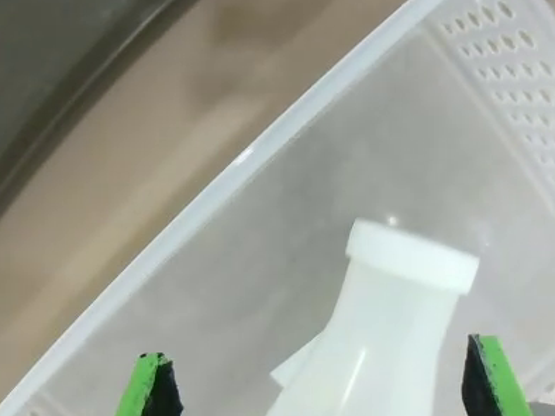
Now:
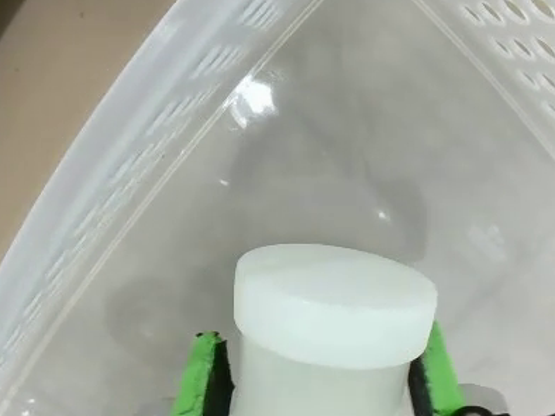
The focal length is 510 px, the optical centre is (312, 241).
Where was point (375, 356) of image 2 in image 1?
[415, 278]
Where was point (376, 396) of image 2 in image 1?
[414, 309]
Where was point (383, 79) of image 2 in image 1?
[421, 111]
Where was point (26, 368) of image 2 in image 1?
[112, 308]
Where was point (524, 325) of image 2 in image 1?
[503, 300]
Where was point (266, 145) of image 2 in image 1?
[341, 146]
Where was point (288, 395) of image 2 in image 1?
[357, 303]
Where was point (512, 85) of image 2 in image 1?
[502, 123]
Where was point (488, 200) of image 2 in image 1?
[482, 201]
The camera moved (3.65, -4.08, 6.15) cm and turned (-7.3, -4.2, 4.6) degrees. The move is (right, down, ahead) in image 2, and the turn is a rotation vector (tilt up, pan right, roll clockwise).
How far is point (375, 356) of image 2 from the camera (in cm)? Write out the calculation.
Match in image 1: (415, 278)
Lens distortion: small
Without the rotation = (415, 278) rotated by (7.3, 4.2, -4.6) degrees = (455, 203)
Shift in y = 203 - 356 = -153 px
Pixels from centre = 203 - 241 = -38 px
Depth = (focal length * move down - pixels from centre * move ahead) / shift = (510 * (-4.08) - (-38) * 6.15) / (-153) = (-2080.8 - (-233.7)) / (-153) = -1847.1 / (-153) = 12.1 cm
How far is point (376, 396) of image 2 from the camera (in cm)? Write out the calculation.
Match in image 1: (414, 309)
Lens distortion: too large to triangulate
Depth by eye ≈ 12.3 cm
